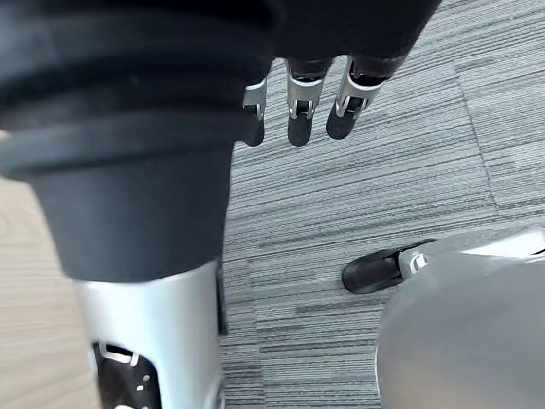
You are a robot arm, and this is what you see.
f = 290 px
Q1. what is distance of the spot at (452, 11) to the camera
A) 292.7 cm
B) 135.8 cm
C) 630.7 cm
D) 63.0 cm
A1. D) 63.0 cm

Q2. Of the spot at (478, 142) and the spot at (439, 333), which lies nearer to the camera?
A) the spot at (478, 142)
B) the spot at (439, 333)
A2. B) the spot at (439, 333)

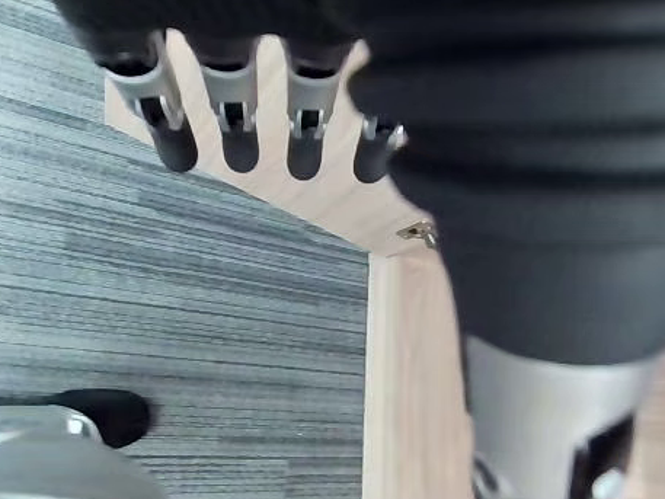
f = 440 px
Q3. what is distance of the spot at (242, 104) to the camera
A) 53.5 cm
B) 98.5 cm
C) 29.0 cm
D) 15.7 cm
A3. D) 15.7 cm

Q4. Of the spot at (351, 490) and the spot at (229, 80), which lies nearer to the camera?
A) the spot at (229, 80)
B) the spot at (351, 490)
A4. A) the spot at (229, 80)

